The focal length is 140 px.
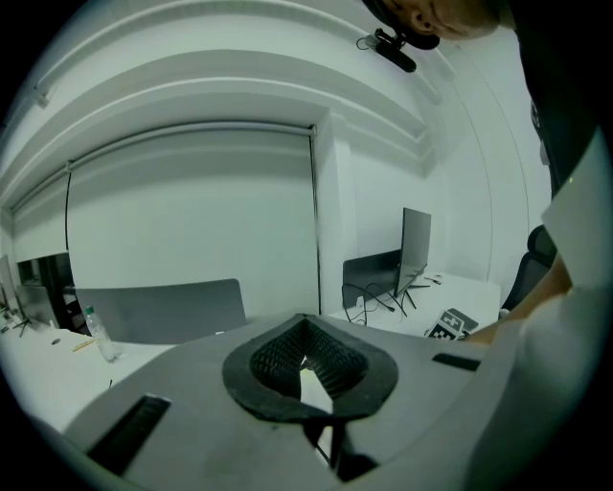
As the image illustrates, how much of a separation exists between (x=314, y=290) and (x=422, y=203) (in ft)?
3.713

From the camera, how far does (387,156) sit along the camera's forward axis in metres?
0.795

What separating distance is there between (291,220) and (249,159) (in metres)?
0.402

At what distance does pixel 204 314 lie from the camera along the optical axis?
0.413m

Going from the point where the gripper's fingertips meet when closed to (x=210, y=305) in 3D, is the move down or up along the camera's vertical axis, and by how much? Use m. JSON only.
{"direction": "down", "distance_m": 0.157}

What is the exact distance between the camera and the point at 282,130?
0.705 m

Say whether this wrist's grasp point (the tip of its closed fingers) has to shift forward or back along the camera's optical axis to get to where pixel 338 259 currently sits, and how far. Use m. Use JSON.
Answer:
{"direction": "forward", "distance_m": 0.593}

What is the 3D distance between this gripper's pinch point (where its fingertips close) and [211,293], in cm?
46.2

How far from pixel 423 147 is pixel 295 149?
47.04 inches

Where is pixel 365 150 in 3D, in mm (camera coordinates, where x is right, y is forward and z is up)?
(353, 720, 550)

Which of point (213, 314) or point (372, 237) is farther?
point (372, 237)

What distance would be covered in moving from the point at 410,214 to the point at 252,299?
870 millimetres

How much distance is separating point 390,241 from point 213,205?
1033 millimetres

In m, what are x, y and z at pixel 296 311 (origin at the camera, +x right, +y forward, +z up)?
(-0.053, 0.842, -0.415)

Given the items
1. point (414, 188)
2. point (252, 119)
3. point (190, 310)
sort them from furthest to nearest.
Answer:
1. point (414, 188)
2. point (252, 119)
3. point (190, 310)

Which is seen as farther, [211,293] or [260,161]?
[260,161]

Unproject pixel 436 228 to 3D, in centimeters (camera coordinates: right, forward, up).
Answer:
(115.0, 100.3, 13.5)

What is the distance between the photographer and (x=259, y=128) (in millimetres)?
651

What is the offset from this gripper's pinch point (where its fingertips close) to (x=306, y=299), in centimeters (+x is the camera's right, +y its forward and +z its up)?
(0.5, 75.4, -29.3)

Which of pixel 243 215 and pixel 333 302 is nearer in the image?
pixel 243 215

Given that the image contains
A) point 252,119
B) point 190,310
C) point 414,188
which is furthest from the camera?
point 414,188

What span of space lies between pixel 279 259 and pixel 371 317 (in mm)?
542

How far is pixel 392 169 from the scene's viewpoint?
81.7 cm

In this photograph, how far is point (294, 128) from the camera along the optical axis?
714mm

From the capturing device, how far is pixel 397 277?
1.679 ft

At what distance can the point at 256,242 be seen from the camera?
0.729m

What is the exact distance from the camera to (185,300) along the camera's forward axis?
1.267 ft
